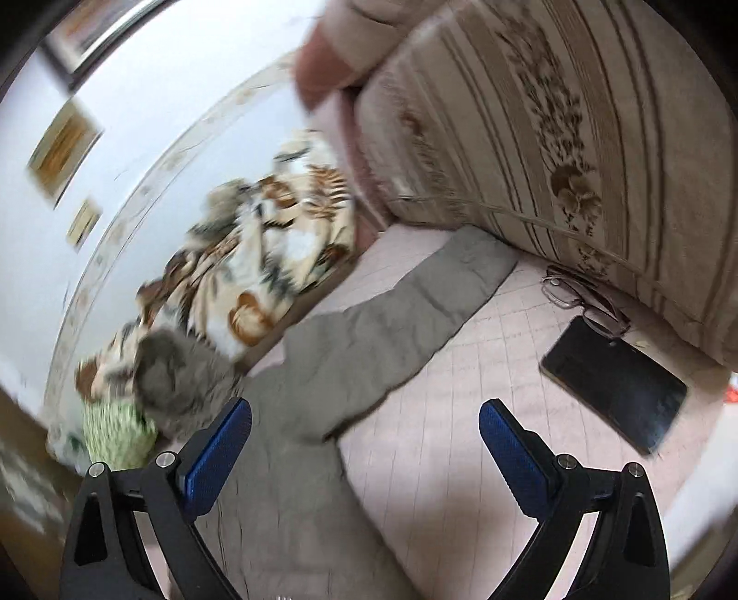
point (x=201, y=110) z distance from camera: 592 millimeters.
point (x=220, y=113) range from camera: 623 millimeters.
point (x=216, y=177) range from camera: 717 millimeters.
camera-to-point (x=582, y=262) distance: 239 millimeters.
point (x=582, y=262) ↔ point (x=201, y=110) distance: 1011 millimeters.
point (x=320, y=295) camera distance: 625 millimeters.
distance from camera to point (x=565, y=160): 176 millimeters.
